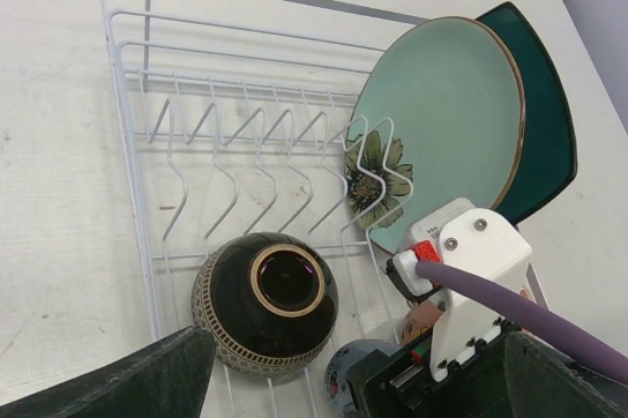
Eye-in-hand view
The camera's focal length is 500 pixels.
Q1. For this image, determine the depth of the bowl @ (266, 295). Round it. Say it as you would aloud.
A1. thirteen inches

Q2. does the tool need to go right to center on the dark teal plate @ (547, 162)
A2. yes

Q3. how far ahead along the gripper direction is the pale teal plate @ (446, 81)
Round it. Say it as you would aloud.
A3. twelve inches

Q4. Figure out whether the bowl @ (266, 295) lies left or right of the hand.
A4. left

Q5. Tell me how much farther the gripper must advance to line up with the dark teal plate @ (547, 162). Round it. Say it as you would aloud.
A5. nine inches

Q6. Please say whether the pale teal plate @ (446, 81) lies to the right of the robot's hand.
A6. yes

